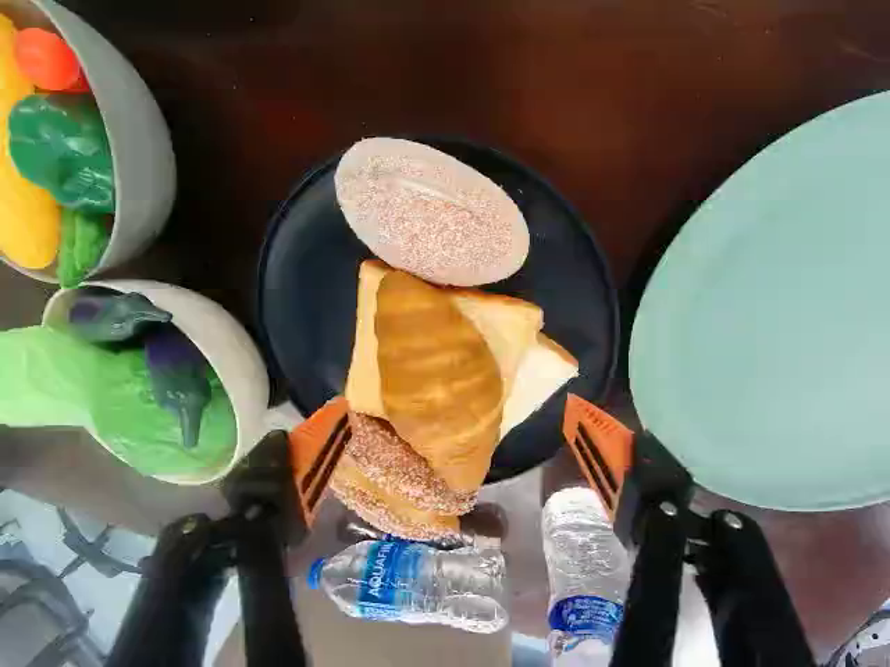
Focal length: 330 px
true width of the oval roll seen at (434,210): 6 centimeters
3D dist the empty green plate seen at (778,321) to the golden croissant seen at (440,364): 20 centimeters
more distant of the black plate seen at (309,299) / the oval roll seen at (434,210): The black plate
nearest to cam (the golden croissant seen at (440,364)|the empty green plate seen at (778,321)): The golden croissant
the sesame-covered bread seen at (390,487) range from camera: 22 centimeters
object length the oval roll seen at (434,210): 11 centimeters
